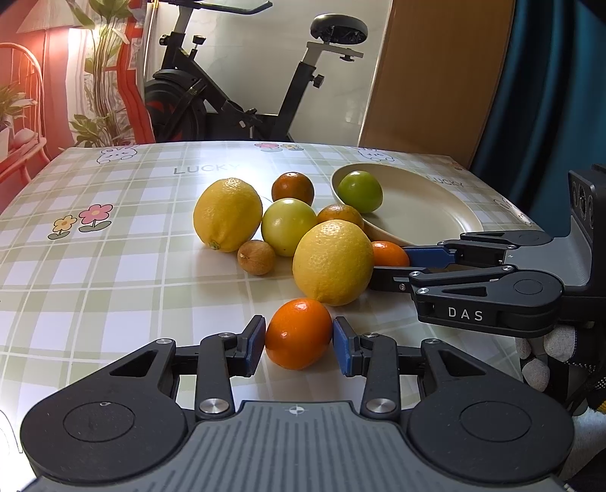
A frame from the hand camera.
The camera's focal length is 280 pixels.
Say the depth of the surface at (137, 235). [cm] approximately 23.2 centimeters
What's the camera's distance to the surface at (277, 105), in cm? approximately 124.3 centimeters
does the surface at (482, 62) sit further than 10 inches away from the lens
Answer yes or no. yes
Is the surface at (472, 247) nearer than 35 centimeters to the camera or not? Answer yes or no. yes
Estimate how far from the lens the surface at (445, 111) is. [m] approximately 0.574 meters
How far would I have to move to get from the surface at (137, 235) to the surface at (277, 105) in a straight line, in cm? approximately 124.0 centimeters
